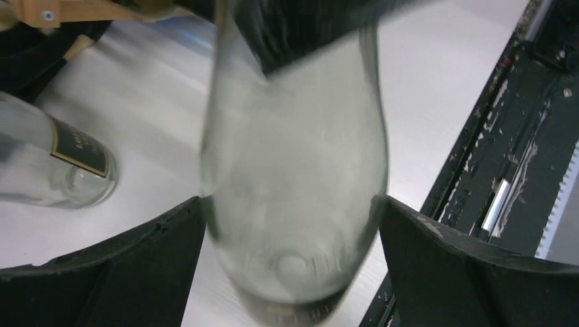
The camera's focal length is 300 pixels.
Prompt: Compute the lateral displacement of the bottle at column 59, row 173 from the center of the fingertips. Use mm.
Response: Left by 200 millimeters

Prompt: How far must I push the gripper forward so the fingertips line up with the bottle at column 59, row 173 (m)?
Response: ~0.074 meters

